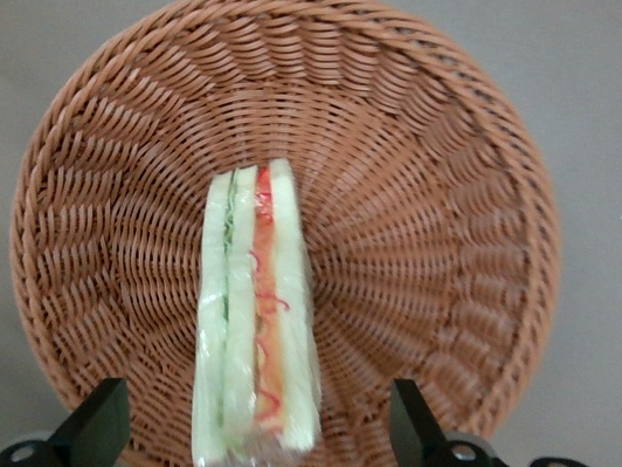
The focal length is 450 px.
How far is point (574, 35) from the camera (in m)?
0.256
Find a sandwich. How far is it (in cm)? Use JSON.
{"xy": [253, 341], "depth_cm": 19.8}
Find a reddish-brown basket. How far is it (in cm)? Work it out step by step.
Location: (446, 189)
Endpoints: (51, 381), (514, 113)
Apparent span = sqrt((514 - 51)^2 + (381 - 113)^2) = 535 px
True span: about 29.2 cm
Depth = focal length * true span / apparent span = 450 * 29.2 / 535 = 24.6 cm
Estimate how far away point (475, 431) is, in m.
0.246
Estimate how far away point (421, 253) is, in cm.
27.4
